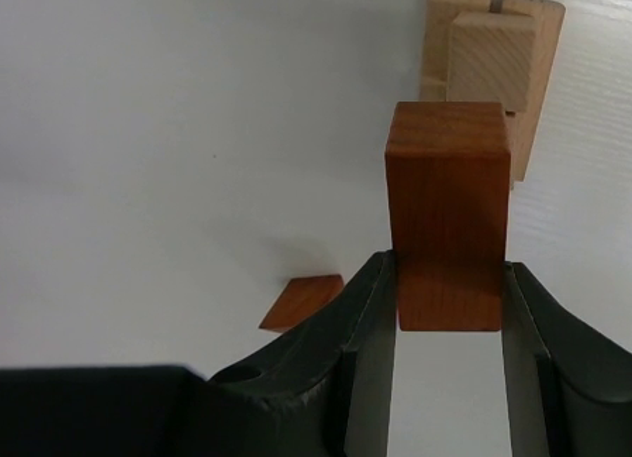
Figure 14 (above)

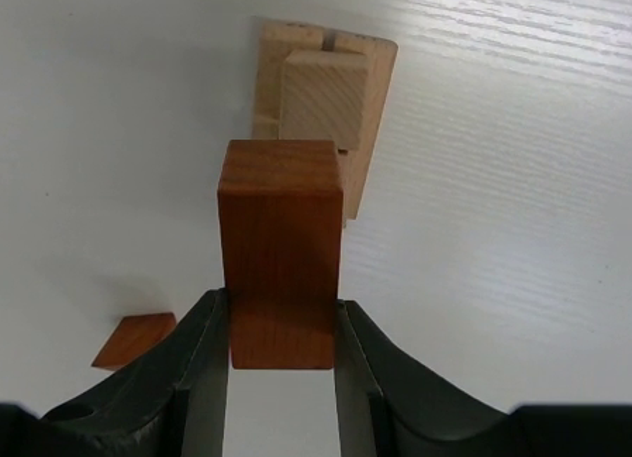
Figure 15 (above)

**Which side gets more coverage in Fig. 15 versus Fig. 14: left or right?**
right

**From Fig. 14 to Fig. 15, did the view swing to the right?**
yes

